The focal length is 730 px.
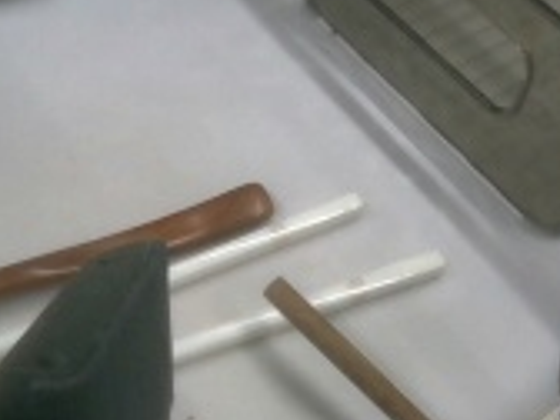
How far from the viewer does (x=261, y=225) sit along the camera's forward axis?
24.8 cm

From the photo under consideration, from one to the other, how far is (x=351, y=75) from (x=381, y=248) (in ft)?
0.266

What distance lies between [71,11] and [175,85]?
6.0 cm

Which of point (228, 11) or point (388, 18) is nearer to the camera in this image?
point (388, 18)

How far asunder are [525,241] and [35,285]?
16.3 cm

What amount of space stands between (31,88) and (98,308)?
0.218 metres

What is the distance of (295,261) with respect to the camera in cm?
24.1

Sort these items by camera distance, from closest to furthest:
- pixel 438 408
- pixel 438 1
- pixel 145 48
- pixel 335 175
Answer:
pixel 438 408
pixel 438 1
pixel 335 175
pixel 145 48

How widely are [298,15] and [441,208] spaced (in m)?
0.109

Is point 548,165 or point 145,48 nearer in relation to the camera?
point 548,165

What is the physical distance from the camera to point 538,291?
0.238 m

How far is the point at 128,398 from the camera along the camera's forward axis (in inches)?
3.22

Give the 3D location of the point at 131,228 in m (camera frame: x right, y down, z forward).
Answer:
(-0.049, 0.006, 0.240)

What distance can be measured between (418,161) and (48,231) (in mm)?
133

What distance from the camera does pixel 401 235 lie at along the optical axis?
249mm

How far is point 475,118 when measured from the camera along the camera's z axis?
0.250m

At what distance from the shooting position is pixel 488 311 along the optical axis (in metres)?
0.233

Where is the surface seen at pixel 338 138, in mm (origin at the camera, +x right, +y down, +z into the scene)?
(22, -27, 272)

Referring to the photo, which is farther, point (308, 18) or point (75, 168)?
point (308, 18)

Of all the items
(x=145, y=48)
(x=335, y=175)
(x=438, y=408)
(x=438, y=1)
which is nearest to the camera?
(x=438, y=408)

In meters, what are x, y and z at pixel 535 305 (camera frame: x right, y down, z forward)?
(0.084, 0.031, 0.235)

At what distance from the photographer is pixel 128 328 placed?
0.270 feet

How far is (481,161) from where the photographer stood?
25.7 centimetres
